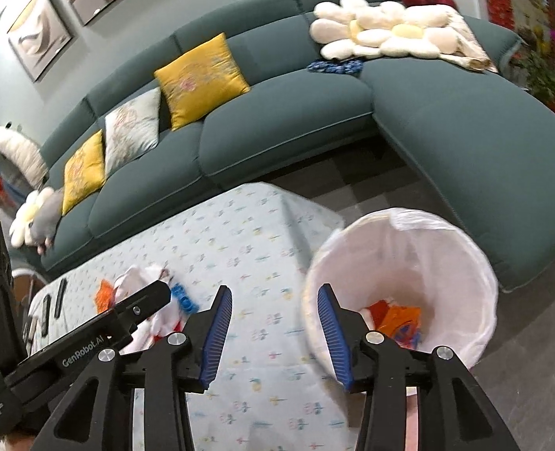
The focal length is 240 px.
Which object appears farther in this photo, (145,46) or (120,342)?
(145,46)

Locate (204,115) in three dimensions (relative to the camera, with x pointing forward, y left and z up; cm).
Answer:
(107.5, 35.6, 54.1)

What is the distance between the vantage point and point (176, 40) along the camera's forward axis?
1.005 m

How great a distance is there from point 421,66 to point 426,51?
0.142 m

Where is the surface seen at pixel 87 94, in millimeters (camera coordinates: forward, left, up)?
(1064, 1254, 881)

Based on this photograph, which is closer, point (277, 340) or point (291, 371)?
point (291, 371)

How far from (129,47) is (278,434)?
1.840 metres

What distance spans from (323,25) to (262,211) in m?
1.137

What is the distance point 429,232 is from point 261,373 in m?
0.305

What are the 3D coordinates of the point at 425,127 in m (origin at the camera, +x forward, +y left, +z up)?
(0.536, -0.403, 0.270)

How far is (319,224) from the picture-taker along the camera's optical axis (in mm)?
533

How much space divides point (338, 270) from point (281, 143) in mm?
603

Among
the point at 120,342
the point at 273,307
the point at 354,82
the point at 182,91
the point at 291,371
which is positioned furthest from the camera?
the point at 182,91

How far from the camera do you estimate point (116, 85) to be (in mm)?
1078

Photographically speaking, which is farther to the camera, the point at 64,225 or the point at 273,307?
the point at 64,225

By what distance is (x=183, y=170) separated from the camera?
0.878m

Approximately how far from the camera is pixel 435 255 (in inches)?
12.52

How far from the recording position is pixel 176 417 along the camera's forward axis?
0.045 meters

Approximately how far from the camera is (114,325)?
0.322 ft

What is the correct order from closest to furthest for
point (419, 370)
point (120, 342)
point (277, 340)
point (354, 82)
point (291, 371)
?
point (419, 370) → point (120, 342) → point (291, 371) → point (277, 340) → point (354, 82)

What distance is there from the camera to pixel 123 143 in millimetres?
1027

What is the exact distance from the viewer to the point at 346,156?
44.90 inches

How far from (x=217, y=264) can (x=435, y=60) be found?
114.7 centimetres
